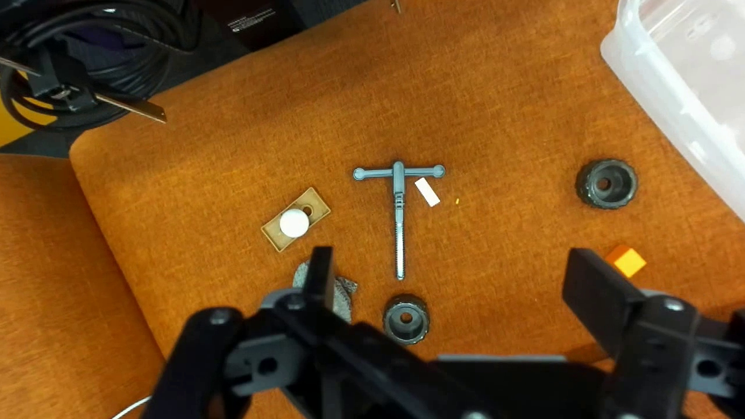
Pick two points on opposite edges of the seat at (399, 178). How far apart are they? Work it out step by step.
Physical span: about 79.4 cm
Edge pixels: (78, 180), (699, 177)
Apparent span = sqrt((699 - 78)^2 + (180 - 177)^2) = 621 px
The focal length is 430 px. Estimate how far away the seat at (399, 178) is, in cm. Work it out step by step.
Distance from the camera = focal length * physical span / apparent span = 430 * 79.4 / 621 = 55.0 cm
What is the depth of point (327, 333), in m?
0.098
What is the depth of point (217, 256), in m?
0.568
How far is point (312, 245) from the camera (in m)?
0.555
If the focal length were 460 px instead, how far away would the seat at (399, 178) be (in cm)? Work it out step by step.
Distance from the camera = focal length * physical span / apparent span = 460 * 79.4 / 621 = 58.8 cm
